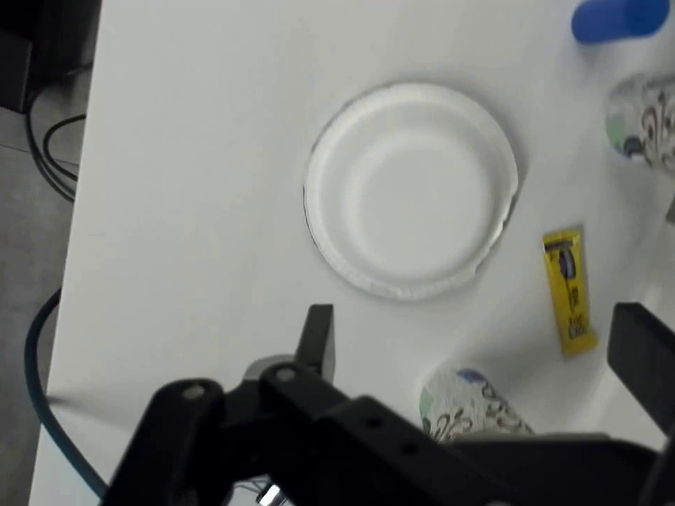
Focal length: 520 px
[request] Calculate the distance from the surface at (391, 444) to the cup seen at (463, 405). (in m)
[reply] 0.292
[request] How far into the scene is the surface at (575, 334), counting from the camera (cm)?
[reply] 41.3
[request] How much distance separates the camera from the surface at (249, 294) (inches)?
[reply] 15.3
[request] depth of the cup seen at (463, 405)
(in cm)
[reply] 35.6
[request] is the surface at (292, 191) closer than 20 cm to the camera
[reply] no
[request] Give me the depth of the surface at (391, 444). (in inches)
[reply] 3.4
